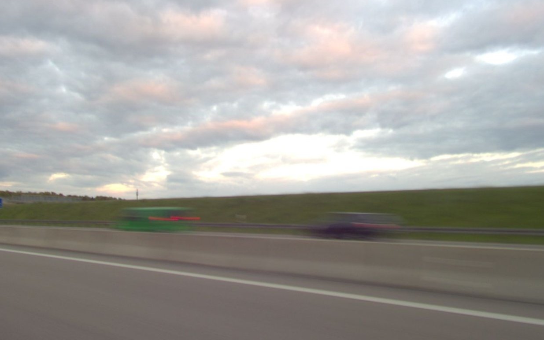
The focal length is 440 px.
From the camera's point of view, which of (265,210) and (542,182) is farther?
(265,210)

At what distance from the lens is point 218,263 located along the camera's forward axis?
11004 mm

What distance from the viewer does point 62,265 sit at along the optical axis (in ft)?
39.6

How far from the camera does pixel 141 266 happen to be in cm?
1143

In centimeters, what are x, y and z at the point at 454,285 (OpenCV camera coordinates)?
(307, 191, 763)

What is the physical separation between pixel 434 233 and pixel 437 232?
0.53 ft

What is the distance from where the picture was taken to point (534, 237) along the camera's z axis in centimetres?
2540

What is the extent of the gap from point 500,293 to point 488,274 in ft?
1.23

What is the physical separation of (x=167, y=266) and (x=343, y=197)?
27.4 metres

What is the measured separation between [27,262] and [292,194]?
99.0ft

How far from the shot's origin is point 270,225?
37390 millimetres

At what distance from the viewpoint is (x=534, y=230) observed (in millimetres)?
22794

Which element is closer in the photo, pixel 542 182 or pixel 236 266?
pixel 236 266

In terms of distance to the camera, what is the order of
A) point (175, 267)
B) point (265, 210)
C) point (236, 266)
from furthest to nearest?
point (265, 210), point (175, 267), point (236, 266)

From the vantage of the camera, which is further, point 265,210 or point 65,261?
point 265,210

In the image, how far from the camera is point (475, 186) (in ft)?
107

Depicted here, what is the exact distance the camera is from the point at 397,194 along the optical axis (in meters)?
34.9

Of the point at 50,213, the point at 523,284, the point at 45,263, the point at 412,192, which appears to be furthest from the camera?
the point at 50,213

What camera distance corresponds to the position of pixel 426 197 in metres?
32.9

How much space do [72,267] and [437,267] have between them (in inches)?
360

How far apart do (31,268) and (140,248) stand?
3129mm

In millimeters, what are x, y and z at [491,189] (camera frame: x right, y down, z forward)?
(14815, 1337, 31347)

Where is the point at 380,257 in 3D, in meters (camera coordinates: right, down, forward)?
(2.08, 1.66, 8.63)
